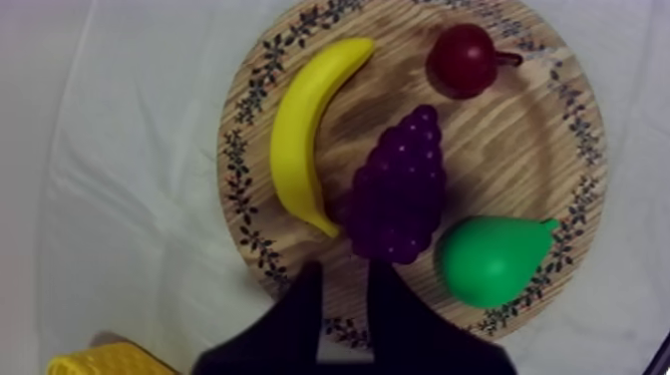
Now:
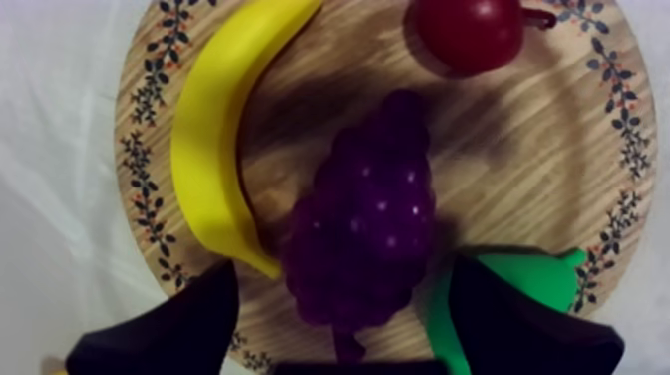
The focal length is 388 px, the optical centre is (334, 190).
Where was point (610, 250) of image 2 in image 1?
[578, 221]
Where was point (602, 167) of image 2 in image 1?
[564, 158]
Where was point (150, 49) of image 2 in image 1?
[254, 72]
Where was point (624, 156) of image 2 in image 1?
[580, 150]
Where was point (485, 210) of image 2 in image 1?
[482, 190]
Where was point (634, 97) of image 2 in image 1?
[583, 108]
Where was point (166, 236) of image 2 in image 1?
[250, 208]
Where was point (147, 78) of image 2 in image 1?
[250, 92]
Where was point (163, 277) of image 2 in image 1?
[241, 242]
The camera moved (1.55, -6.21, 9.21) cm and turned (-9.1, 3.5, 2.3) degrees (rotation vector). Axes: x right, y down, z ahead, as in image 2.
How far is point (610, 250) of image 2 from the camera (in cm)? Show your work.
In image 1: (578, 221)
Lens distortion: too large to triangulate
Depth: about 18.5 cm
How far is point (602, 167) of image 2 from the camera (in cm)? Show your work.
In image 1: (564, 158)
Lens distortion: too large to triangulate
Depth: about 17.5 cm
